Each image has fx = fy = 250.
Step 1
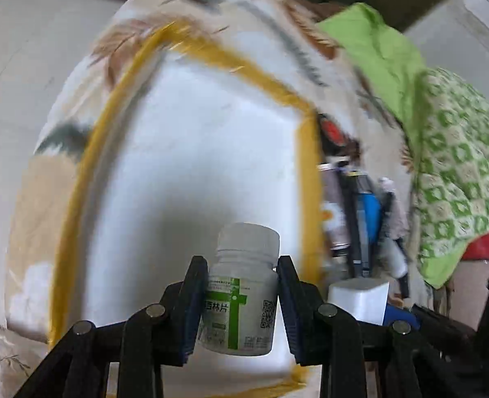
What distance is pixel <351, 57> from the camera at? In camera coordinates, pixel <351, 57> has a depth of 45.8 cm.
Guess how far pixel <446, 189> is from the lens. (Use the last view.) The photo places pixel <446, 189> at a depth of 37.6 cm.
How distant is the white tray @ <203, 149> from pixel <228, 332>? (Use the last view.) The vector from pixel <228, 332> to the white tray @ <203, 149> has a length of 16.4 cm.
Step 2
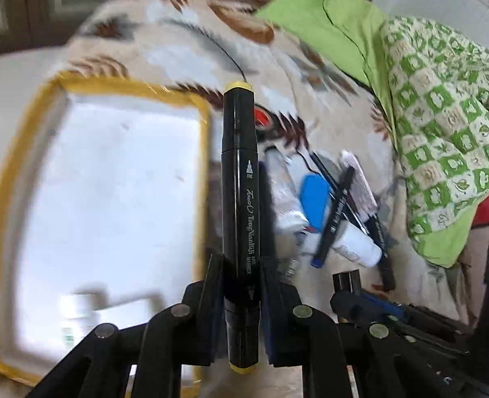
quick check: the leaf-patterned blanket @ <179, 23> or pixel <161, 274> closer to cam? Of the leaf-patterned blanket @ <179, 23> and pixel <161, 274>, the shallower in depth is pixel <161, 274>.
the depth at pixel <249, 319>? In this image, the depth of pixel <249, 319> is roughly 10.6 cm.
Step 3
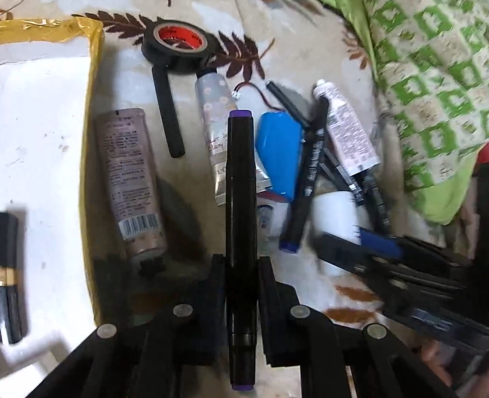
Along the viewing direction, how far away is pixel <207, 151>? The photo places pixel <207, 151> at a depth of 17.2 cm.
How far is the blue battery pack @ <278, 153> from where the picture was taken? From where the picture was taken, the blue battery pack @ <278, 153> is about 17.8 cm away.
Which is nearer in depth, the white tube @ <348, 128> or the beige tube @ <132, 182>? Out of the white tube @ <348, 128> and the beige tube @ <132, 182>, closest to the camera is the beige tube.
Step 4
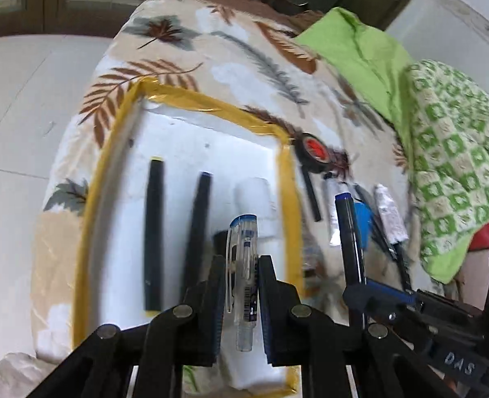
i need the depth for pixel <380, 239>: The depth at pixel <380, 239> is 35.1 cm.
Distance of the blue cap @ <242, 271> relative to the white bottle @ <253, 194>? A straight line from the white bottle @ <253, 194> to the blue cap @ <242, 271> would be 13.6 cm long.
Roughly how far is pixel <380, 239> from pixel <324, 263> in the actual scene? The vector from pixel <380, 239> to pixel <324, 263> has a length of 13.2 cm.
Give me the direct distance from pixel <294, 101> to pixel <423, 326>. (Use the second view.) Measured point to point, pixel <294, 101> and pixel <423, 326> are 33.4 cm apart.
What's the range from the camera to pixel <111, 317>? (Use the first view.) Pixel <111, 317> has a depth from the camera of 13.8 cm.
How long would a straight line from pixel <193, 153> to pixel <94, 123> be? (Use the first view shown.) Pixel <193, 153> and pixel <94, 123> sit about 9.4 cm from each other.
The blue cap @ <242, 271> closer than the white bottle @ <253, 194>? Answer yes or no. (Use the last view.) Yes
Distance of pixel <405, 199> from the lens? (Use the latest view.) The distance between the lens and pixel <405, 199> is 42.9 cm.
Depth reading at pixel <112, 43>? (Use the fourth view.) Measured from the camera, pixel <112, 43> is 32.0 cm away.
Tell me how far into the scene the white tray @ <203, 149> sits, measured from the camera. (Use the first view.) The white tray @ <203, 149> appears at a camera distance of 22.1 cm.
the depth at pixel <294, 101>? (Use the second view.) Seen from the camera, pixel <294, 101> lies at a depth of 35.7 cm.
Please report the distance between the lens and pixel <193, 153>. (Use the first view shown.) The distance between the lens and pixel <193, 153> is 21.4 cm.
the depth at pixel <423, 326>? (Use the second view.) The depth of pixel <423, 326> is 14.9 cm.
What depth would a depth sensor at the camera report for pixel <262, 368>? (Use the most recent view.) Relative to the camera, pixel <262, 368> sits at a depth of 18.0 cm.
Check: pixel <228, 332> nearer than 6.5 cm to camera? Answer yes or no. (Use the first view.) No
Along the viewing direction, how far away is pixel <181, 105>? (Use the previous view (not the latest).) From where the picture was taken, pixel <181, 105> is about 17.4 cm away.
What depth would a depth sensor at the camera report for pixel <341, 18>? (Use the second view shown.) The distance from the camera to pixel <341, 18> comes out to 46.4 cm.
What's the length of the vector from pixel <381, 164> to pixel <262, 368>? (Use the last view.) A string stretched from pixel <381, 164> to pixel <262, 368> would measure 41.1 cm.
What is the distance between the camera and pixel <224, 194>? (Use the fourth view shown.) Pixel <224, 194> appears at a camera distance of 26.6 cm.
